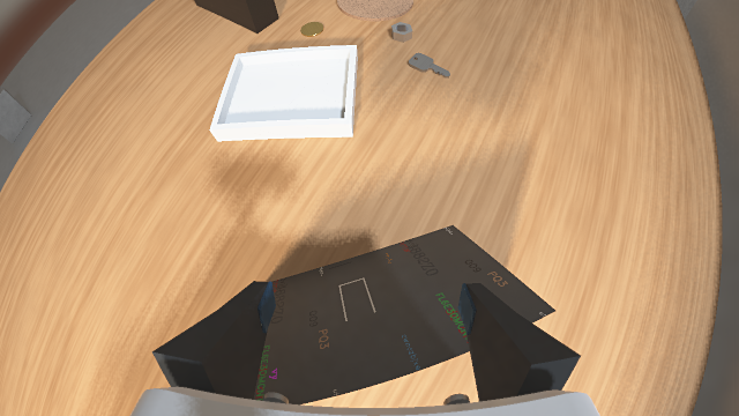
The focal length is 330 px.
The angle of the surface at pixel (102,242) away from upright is 90°.
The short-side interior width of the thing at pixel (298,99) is 0.080 m.
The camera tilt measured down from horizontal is 68°.
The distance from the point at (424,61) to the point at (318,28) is 0.119 m.
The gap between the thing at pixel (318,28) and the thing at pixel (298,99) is 0.037 m.
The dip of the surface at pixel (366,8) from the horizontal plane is 0°.
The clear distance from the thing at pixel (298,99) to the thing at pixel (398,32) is 0.044 m.
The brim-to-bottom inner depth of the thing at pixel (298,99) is 0.012 m.
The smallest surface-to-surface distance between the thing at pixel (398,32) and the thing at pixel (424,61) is 0.022 m.
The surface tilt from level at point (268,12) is 90°.
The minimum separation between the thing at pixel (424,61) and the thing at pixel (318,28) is 0.100 m.
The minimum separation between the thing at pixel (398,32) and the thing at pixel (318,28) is 0.070 m.
